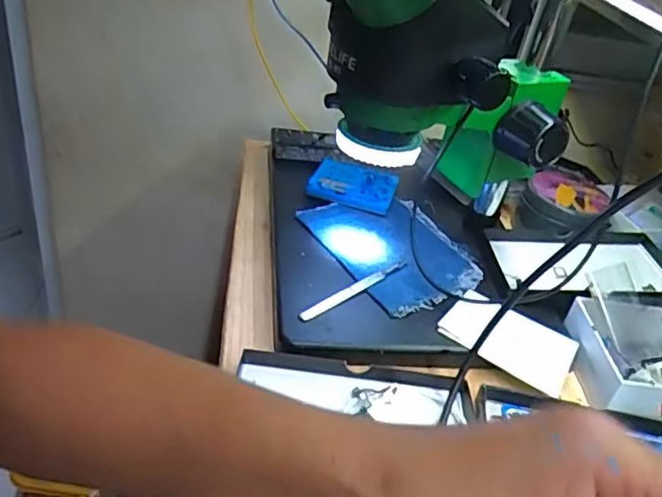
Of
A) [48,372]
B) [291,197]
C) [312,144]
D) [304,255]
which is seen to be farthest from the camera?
[312,144]

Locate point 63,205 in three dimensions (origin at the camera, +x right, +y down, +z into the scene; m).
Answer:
(-0.453, -0.072, 1.011)

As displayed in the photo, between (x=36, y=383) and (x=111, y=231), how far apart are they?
77.7 centimetres

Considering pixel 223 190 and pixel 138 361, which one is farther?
pixel 223 190

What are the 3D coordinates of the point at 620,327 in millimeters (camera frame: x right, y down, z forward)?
(262, 71, 533)

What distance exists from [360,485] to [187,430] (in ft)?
0.28

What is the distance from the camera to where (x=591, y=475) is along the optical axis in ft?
0.59

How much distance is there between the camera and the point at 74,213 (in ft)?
3.33

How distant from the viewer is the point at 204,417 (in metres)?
0.25

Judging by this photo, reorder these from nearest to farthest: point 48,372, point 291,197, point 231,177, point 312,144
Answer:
1. point 48,372
2. point 291,197
3. point 312,144
4. point 231,177

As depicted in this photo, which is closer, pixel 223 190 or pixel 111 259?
pixel 223 190

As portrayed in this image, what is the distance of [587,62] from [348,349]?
0.56 meters

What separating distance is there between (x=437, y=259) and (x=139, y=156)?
572 millimetres

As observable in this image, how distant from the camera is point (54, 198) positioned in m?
1.01

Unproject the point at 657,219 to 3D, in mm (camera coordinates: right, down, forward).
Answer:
(405, -36, 730)

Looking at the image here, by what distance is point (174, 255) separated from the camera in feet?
3.44

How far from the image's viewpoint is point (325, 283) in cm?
51.8

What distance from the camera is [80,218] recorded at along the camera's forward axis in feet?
3.35

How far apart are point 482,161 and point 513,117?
0.168ft

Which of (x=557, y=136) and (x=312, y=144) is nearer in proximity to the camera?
(x=557, y=136)

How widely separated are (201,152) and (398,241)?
0.44 m

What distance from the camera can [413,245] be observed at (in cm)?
58.6

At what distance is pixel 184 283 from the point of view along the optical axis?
3.542 feet
